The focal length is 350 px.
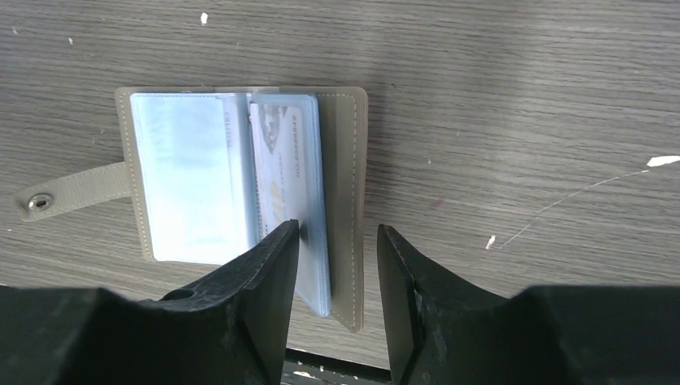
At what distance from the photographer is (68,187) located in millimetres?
202

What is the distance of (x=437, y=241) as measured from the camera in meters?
0.190

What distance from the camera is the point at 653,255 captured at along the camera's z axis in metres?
0.173

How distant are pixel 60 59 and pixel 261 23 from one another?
121 millimetres

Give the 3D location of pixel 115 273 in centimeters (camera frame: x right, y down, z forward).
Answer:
(-15.0, 5.4, 23.4)

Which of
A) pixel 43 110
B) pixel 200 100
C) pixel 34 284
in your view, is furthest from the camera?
pixel 34 284

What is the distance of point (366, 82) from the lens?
0.172 metres

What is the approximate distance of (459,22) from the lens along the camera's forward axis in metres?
0.158

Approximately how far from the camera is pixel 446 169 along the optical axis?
17.8 cm

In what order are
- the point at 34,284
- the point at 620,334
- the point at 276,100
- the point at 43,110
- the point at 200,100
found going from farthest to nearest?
the point at 34,284 → the point at 43,110 → the point at 200,100 → the point at 276,100 → the point at 620,334

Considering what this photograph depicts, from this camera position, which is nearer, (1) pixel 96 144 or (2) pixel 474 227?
(2) pixel 474 227

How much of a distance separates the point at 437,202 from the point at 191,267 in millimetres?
156

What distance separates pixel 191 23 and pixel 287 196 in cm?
10.3

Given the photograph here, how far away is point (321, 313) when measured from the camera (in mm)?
162

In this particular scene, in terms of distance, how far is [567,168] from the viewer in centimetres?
16.8

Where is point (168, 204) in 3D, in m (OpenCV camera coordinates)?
(-0.095, 0.007, 0.196)

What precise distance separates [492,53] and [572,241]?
103 millimetres

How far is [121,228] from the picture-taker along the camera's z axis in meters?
0.222

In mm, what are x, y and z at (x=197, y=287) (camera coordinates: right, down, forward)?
(-33, 22, 81)

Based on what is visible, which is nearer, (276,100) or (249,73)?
(276,100)

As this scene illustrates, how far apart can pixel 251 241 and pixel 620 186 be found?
189 millimetres

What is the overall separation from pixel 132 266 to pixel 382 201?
17.0 cm

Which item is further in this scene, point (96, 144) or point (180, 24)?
point (96, 144)
